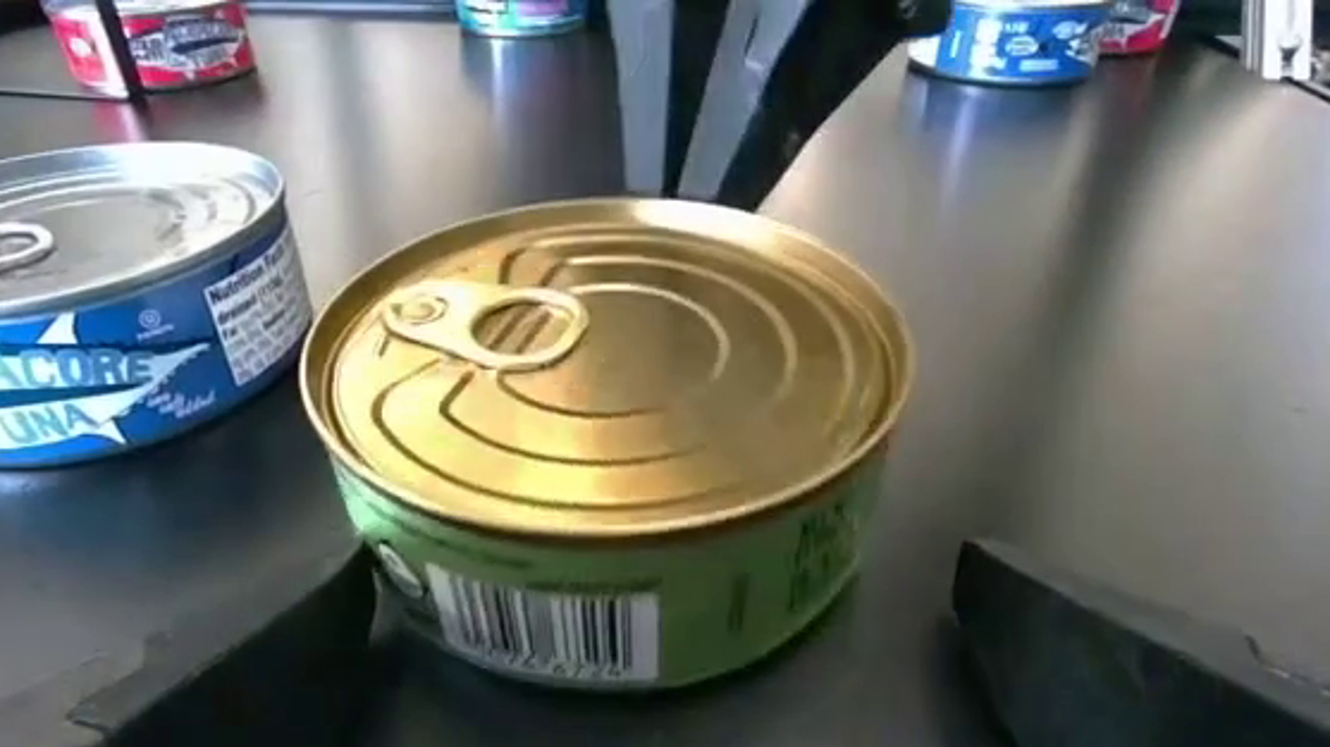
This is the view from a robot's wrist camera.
Express, in the camera's frame, the shift needed to bring the blue-labelled can located at [70, 301] to the location of the gold-lidded can located at [605, 373]: left/right, up/down, forward/back. 9.0 centimeters to the right, 1.5 centimeters down and 3.0 centimeters back
Is the width of the gold-lidded can located at [605, 373] over 10 centimeters? True or false? False
